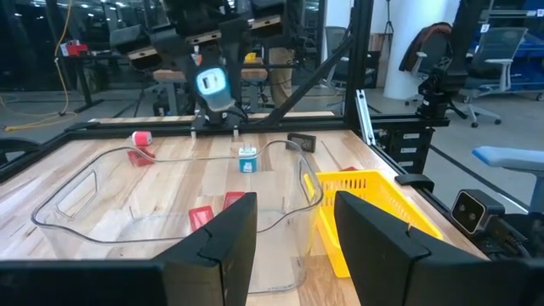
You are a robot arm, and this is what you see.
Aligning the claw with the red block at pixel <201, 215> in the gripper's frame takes 0.098 m to the left and 0.124 m down.
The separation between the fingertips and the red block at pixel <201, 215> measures 0.246 m.
